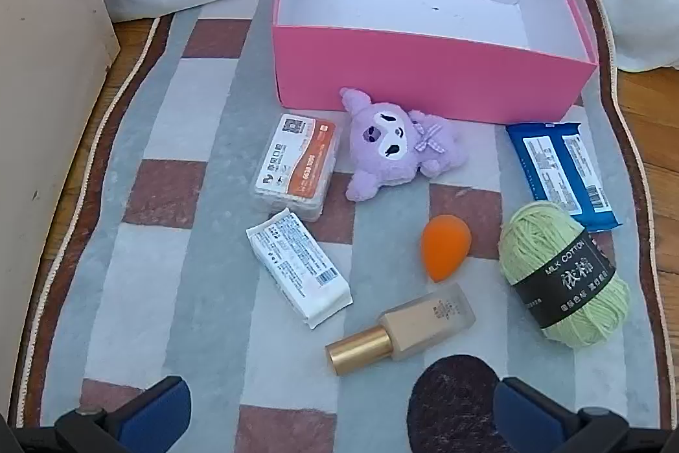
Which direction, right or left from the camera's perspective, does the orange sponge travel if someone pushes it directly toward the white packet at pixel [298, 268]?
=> left
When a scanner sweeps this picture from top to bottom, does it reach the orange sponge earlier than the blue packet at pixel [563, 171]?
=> no
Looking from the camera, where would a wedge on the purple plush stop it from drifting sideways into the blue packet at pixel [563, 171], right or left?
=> right
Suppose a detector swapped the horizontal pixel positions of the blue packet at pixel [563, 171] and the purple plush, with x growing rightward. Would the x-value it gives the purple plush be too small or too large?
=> too large
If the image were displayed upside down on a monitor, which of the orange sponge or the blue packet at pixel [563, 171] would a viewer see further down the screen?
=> the blue packet
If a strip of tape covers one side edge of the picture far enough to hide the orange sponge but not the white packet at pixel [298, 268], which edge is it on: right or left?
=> right
